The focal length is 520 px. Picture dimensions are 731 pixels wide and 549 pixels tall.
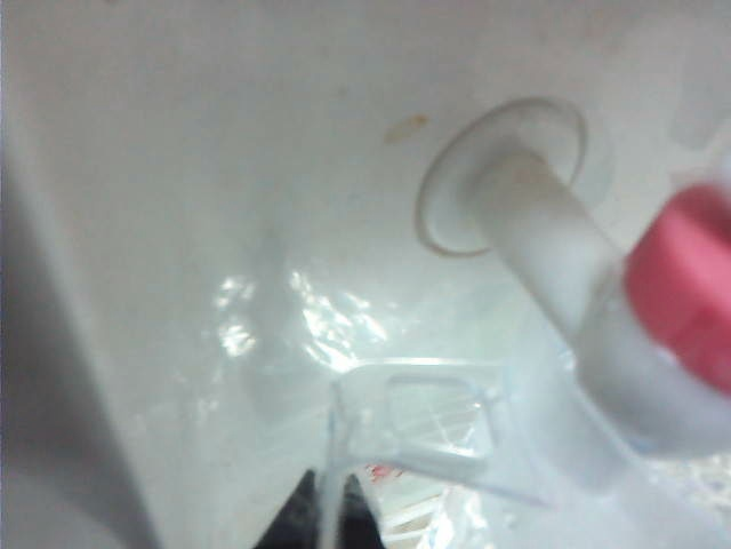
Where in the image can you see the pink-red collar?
(687, 286)

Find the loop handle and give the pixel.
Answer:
(426, 421)

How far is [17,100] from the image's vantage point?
0.084 m
